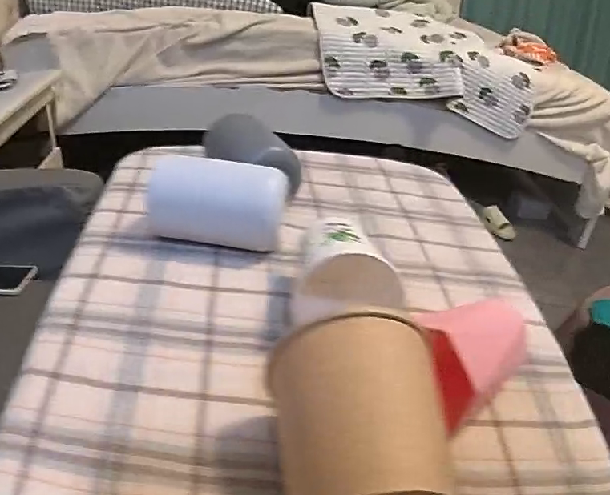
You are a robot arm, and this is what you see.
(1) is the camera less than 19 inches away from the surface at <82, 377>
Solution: Yes
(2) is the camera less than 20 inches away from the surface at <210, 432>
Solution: Yes
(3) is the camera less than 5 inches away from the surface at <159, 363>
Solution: No
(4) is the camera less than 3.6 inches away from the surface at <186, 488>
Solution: No
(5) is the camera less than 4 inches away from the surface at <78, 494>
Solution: No
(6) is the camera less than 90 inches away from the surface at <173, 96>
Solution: Yes
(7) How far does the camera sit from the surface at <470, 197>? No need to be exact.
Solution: 69 inches
